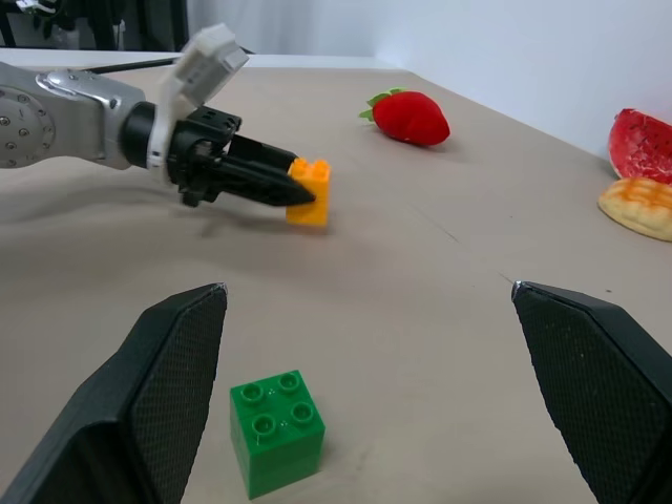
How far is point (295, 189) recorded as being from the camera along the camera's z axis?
30.1 centimetres

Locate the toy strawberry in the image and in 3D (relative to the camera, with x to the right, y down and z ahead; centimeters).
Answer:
(412, 117), at (9.5, -16.1, 49.5)

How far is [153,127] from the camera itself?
28.2cm

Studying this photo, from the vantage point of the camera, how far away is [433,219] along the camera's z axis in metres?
0.38

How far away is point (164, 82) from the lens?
271 mm

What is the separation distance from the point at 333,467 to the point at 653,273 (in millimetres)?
329

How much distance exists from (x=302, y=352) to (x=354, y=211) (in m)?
0.17

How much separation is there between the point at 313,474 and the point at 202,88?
9.58 inches

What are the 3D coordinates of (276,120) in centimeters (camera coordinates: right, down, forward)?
(-7.0, -16.5, 51.9)

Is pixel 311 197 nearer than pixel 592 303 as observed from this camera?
No

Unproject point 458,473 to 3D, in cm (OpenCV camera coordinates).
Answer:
(5.7, 9.9, 18.6)

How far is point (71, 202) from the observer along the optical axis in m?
0.32

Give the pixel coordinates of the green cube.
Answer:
(275, 431)

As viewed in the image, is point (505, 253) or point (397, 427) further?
point (505, 253)

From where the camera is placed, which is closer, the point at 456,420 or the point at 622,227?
the point at 456,420

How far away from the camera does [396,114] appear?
50.0cm

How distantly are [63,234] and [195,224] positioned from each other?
0.292 feet

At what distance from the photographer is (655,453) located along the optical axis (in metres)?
0.06

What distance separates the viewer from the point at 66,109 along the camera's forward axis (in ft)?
0.87
